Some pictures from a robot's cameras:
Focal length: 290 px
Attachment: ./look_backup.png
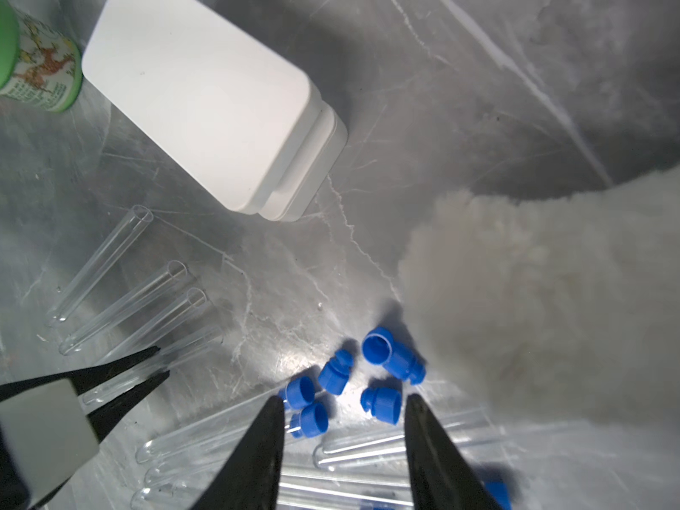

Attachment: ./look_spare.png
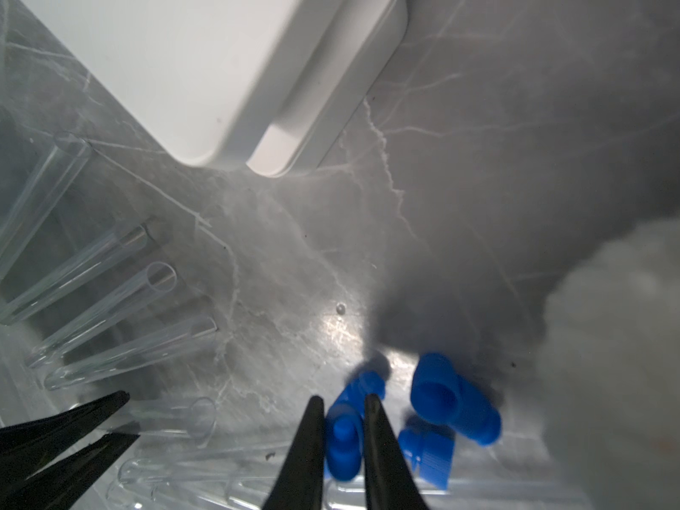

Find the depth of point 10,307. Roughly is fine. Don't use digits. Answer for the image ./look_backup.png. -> twenty-eight centimetres
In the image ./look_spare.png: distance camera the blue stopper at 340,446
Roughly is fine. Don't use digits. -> eight centimetres
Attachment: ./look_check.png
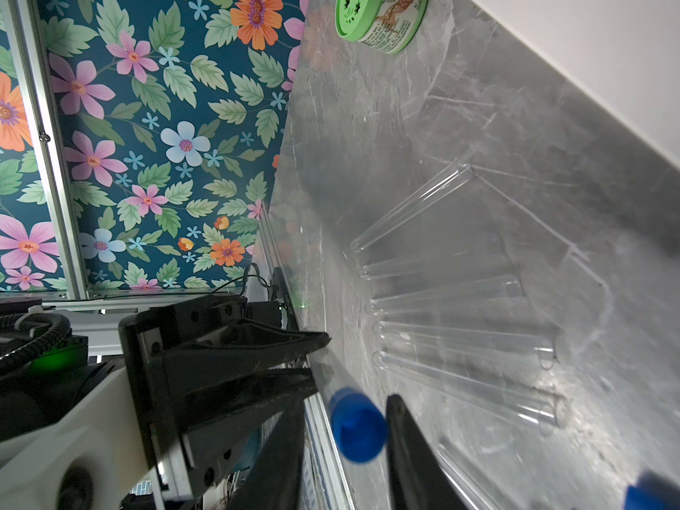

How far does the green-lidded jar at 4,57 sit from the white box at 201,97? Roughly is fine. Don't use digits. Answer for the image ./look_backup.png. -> twenty centimetres
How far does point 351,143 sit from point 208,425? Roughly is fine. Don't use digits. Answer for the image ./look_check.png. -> twenty-eight centimetres
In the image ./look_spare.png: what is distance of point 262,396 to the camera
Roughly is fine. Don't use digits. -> fourteen centimetres
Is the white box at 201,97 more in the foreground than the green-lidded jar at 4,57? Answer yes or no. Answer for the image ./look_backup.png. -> yes
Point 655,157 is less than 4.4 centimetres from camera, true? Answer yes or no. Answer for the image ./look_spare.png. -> no
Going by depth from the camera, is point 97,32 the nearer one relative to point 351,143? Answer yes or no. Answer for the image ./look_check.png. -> no
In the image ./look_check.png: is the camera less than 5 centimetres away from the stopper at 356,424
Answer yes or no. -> no
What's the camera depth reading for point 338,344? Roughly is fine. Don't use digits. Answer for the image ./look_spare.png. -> twelve centimetres
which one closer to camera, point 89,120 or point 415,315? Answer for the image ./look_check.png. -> point 415,315
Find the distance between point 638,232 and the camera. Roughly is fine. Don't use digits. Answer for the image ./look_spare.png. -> eight centimetres
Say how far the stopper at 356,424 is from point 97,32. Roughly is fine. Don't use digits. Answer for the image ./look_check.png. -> sixty-seven centimetres
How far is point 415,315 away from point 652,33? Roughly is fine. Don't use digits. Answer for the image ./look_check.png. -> eighteen centimetres
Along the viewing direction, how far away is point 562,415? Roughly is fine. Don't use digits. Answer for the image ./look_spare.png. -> ten centimetres
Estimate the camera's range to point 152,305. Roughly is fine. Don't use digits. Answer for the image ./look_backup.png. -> twenty-two centimetres
